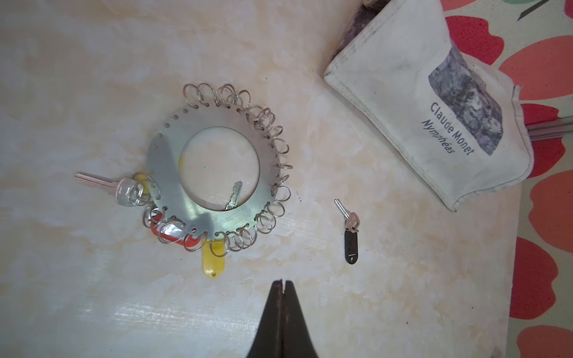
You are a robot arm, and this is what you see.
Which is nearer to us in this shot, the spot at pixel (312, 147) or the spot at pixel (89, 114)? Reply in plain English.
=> The spot at pixel (89, 114) is nearer the lens.
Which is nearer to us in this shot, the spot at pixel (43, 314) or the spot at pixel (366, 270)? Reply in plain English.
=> The spot at pixel (43, 314) is nearer the lens.
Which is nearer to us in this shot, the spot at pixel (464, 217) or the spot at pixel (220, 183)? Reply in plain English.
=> The spot at pixel (220, 183) is nearer the lens.
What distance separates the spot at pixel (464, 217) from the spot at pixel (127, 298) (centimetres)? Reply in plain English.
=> Best guess: 55.6 cm.
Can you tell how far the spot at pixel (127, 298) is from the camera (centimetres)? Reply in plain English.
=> I'd estimate 18.9 cm.
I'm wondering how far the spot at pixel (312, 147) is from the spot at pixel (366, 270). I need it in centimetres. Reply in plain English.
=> Somewhere around 19.2 cm.
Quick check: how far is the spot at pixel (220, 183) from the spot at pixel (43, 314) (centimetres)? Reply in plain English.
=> Approximately 17.4 cm.
